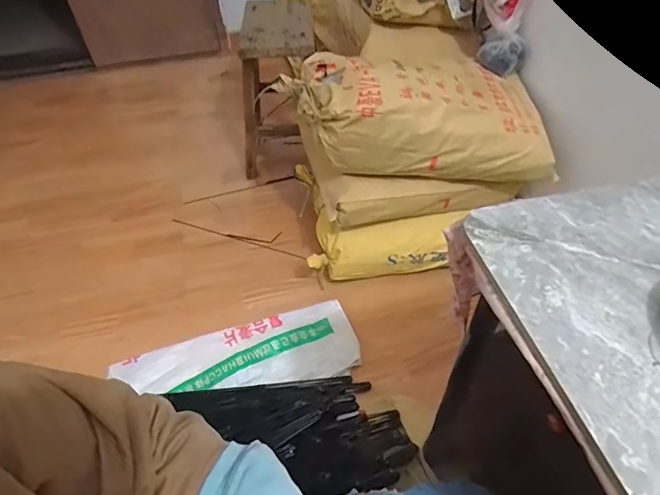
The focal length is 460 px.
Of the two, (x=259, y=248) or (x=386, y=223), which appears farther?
(x=259, y=248)

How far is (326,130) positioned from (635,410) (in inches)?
36.86

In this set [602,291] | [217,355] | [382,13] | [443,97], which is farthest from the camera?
[382,13]

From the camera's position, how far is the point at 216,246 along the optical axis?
1581 millimetres

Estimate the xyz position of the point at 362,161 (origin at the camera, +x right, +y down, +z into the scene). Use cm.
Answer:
(8.1, -21.8, 115.4)

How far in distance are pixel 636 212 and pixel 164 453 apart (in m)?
0.496

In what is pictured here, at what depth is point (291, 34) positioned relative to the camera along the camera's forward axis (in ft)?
4.734

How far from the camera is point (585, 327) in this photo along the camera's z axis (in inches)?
15.28

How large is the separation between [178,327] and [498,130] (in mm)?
1067

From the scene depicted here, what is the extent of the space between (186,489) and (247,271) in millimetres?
1237

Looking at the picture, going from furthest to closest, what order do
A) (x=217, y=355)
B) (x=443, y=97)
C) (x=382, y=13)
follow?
1. (x=382, y=13)
2. (x=217, y=355)
3. (x=443, y=97)

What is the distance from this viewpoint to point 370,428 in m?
1.063

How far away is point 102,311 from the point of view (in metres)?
1.387

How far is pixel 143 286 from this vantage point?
1.472 metres

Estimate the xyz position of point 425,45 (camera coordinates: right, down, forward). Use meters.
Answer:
(0.316, -0.668, 1.511)

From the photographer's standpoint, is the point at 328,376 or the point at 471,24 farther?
the point at 471,24

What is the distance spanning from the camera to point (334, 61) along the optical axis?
1.176 m

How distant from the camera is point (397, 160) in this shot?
1170 millimetres

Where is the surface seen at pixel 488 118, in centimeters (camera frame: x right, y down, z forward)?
(41.3, -33.6, 119.1)

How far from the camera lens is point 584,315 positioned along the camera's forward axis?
0.396 meters

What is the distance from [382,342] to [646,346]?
0.943 metres

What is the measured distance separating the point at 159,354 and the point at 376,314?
619 millimetres

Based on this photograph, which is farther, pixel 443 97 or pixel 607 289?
pixel 443 97
